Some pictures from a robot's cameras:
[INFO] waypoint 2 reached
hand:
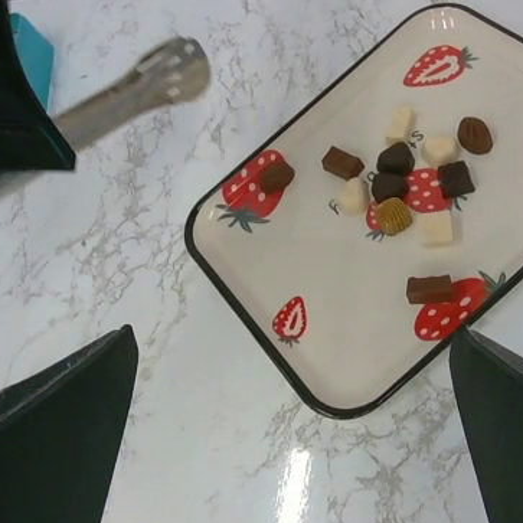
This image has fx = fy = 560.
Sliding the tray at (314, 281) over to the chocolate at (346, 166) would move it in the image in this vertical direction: up.
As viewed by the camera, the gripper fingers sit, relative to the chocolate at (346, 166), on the left.
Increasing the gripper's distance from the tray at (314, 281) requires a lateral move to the left.
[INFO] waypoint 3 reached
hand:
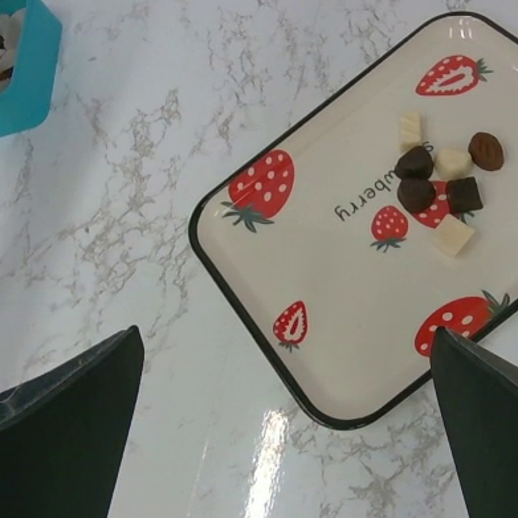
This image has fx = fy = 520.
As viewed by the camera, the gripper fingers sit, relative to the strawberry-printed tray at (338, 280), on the left.
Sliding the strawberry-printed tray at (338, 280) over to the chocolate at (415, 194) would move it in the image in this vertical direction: up.
